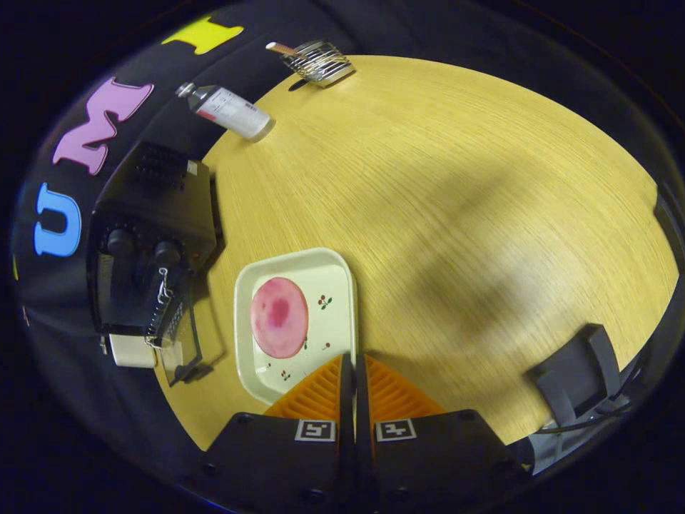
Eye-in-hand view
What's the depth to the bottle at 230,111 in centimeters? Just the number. 25.7
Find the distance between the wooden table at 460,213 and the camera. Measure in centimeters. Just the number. 14.8
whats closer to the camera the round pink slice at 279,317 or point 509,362 point 509,362
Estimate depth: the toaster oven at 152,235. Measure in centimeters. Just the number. 20.5
